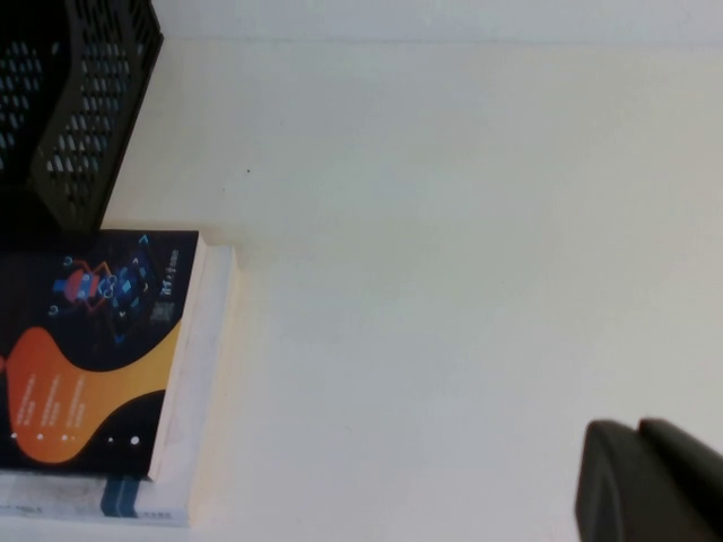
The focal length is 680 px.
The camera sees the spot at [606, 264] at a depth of 0.506m.
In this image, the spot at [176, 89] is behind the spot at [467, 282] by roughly 0.115m.
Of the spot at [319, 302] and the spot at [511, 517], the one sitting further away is the spot at [319, 302].
